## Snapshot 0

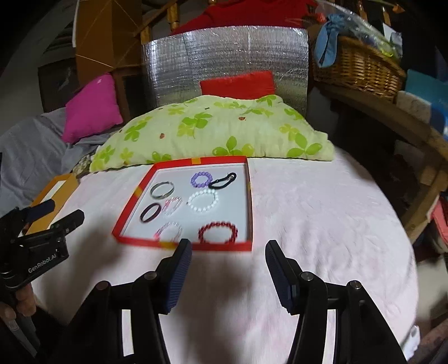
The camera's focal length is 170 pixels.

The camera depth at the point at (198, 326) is 18 centimeters.
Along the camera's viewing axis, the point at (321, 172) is 43 centimeters out.
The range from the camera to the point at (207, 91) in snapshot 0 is 84 centimeters.
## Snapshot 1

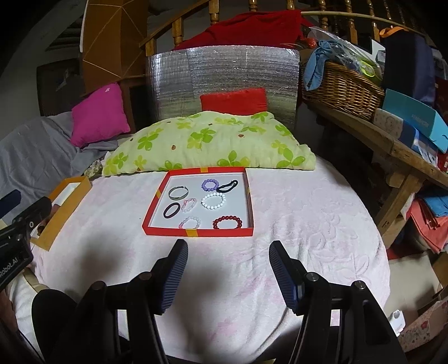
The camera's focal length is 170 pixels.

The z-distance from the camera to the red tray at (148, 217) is 41 centimeters.
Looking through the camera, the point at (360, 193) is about 69 centimeters away.
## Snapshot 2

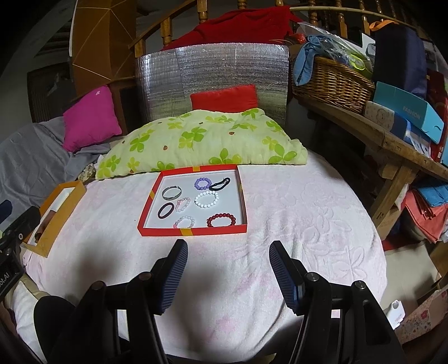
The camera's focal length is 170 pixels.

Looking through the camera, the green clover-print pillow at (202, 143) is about 60 centimeters away.
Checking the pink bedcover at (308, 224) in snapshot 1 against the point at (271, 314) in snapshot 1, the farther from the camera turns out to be the pink bedcover at (308, 224) in snapshot 1.
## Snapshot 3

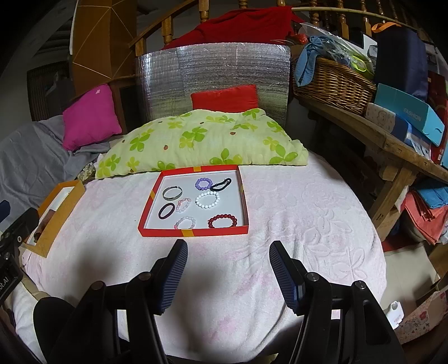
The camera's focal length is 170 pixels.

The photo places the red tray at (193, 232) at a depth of 38 centimeters.
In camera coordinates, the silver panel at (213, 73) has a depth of 87 centimeters.
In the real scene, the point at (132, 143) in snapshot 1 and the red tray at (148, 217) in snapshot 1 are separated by 43 centimeters, point to point.
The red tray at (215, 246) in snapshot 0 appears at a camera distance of 26 centimeters.
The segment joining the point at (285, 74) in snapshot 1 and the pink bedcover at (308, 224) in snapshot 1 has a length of 92 centimeters.
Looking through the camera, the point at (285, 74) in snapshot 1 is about 81 centimeters away.
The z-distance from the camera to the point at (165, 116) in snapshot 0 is 53 centimeters.
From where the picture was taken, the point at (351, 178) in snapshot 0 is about 41 centimeters away.
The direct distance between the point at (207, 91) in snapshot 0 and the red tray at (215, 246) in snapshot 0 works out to 90 centimeters.
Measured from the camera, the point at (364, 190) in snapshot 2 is 64 centimeters away.
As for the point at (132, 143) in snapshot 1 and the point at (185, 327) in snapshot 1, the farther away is the point at (132, 143) in snapshot 1.
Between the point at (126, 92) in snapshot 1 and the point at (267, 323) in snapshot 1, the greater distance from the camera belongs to the point at (126, 92) in snapshot 1.
